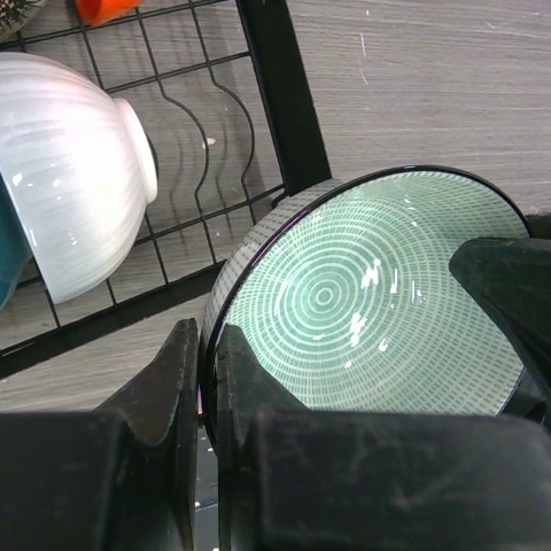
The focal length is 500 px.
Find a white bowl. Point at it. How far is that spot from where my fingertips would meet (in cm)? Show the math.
Where the fingertips would meet: pixel (205, 338), depth ~ 14.9 cm
White bowl: pixel (66, 137), depth ~ 19.5 cm
Forward = object depth - fingertip depth = 19.5 - 14.9 = 4.6 cm
Right of the fingertips ~ -5.6 cm
Down from the fingertips ~ -7.4 cm
Straight-line distance = sqrt(forward**2 + right**2 + down**2) = sqrt(4.6**2 + (-5.6)**2 + (-7.4)**2) = 10.4 cm
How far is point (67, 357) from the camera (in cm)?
32.0
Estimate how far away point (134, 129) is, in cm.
22.8
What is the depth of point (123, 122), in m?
0.22
